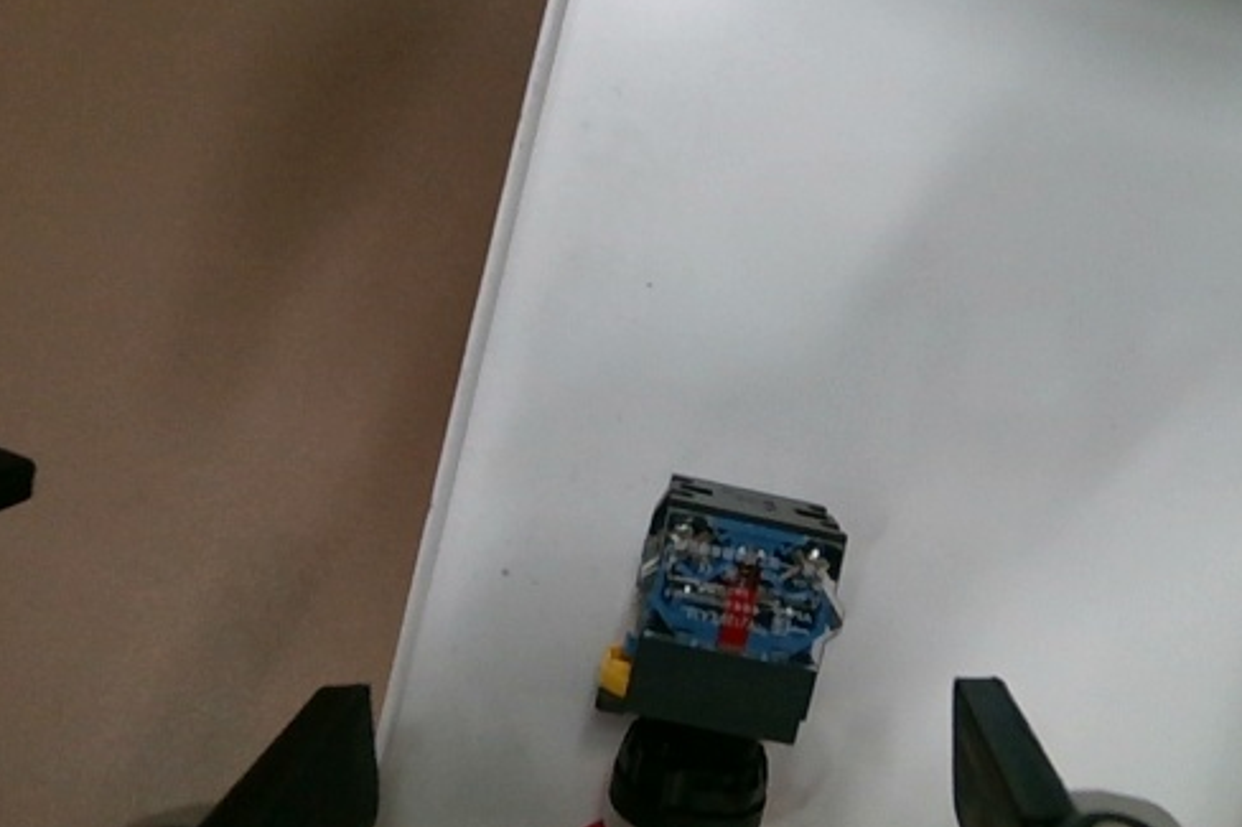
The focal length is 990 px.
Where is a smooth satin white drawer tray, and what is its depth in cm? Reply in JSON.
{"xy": [1057, 232], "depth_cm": 20.2}
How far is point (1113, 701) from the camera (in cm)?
21.4
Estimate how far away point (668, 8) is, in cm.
19.3
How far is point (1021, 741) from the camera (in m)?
0.126
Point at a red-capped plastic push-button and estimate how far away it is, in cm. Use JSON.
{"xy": [718, 693], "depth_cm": 17.8}
